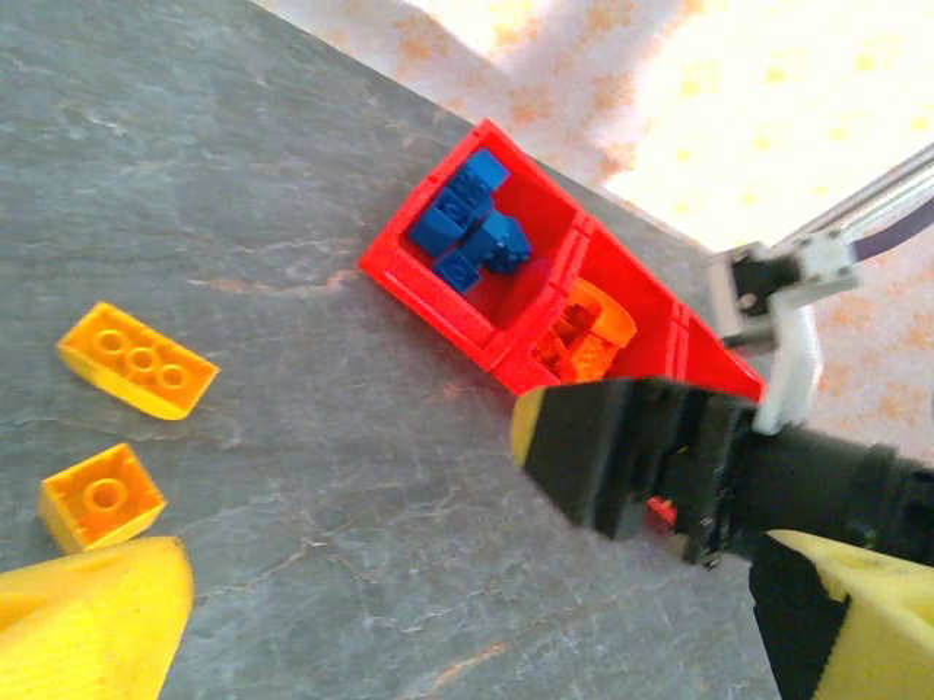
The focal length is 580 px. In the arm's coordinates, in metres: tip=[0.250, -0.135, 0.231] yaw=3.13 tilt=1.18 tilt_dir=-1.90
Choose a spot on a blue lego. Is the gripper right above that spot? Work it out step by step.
Blue lego: pixel (453, 266)
Where the gripper would land: (160, 684)
Offset right in the image ≈ 0.125 m
Offset up in the image ≈ 0.287 m
Image right, in the arm's axes = (cos(yaw), sin(yaw)) = (cos(3.13), sin(3.13)) = (-1.000, 0.012)
Image up, in the arm's axes = (-sin(yaw), cos(yaw)) = (-0.012, -1.000)
Move = offset right × image right + offset up × image up = 0.125 × (-1.000, 0.012) + 0.287 × (-0.012, -1.000) = (-0.128, -0.285) m
Target = tip + move = (0.250, -0.135) + (-0.128, -0.285) = (0.122, -0.420) m
Length of the move = √((-0.128)² + (-0.285)²) = 0.312 m
Lined up (within 0.02 m)? 0.312 ≥ 0.02, so no
